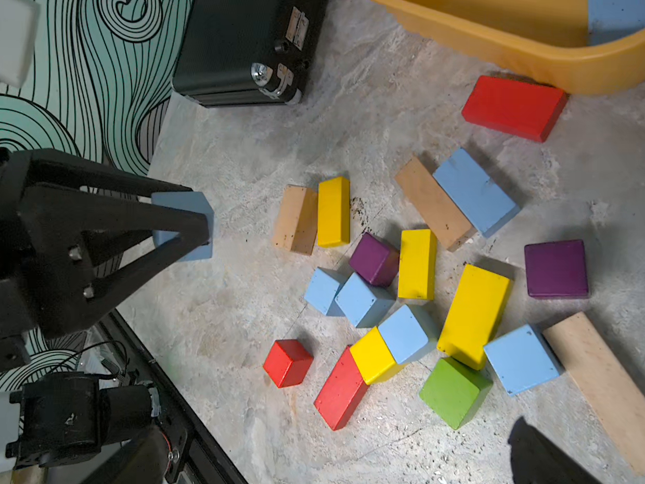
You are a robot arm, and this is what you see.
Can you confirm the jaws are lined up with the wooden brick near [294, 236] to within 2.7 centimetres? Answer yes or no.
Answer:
no
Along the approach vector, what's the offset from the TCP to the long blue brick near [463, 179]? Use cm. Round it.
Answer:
19 centimetres
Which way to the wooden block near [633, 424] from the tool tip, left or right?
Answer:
right
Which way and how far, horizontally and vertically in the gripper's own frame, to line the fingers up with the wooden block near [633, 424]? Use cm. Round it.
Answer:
right: 16 centimetres, down: 7 centimetres
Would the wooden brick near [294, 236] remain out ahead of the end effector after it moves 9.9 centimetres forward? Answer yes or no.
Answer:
yes
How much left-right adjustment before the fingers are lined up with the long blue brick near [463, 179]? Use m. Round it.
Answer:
right: 0.10 metres
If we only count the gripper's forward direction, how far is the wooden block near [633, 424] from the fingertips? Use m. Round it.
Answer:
0.06 metres
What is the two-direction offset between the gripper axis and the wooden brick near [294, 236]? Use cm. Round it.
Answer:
left: 4 centimetres, down: 5 centimetres
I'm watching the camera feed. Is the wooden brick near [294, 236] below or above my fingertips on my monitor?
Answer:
above
